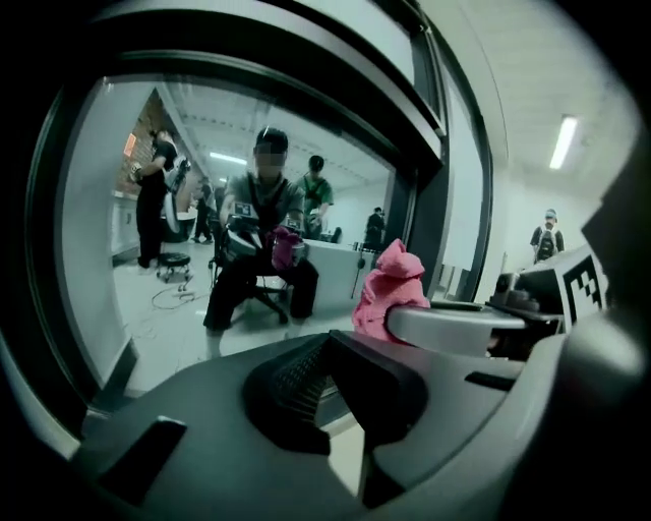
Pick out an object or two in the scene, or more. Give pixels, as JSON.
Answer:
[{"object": "cloth", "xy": [392, 289]}, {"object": "stool", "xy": [172, 264]}]

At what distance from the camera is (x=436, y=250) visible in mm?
346

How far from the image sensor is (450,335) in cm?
8.0

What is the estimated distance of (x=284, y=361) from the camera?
6.3 cm

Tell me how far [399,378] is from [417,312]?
6.3 cm

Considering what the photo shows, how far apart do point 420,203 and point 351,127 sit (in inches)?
10.90

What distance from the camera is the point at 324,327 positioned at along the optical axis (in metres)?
1.009

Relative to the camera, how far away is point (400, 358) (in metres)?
0.062

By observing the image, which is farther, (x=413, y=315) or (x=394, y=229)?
(x=394, y=229)

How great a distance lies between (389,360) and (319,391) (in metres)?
0.070

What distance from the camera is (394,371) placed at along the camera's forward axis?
5.2cm

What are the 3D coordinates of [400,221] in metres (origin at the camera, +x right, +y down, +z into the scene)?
(0.228, -0.118, 0.443)

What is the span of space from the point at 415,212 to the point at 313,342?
1.488 feet

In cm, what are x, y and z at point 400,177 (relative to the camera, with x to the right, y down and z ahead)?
(23.6, -26.4, 43.3)

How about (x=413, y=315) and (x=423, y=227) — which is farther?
(x=423, y=227)

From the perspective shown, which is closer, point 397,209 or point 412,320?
point 412,320

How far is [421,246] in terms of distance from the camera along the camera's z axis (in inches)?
15.11

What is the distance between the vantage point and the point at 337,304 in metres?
1.293
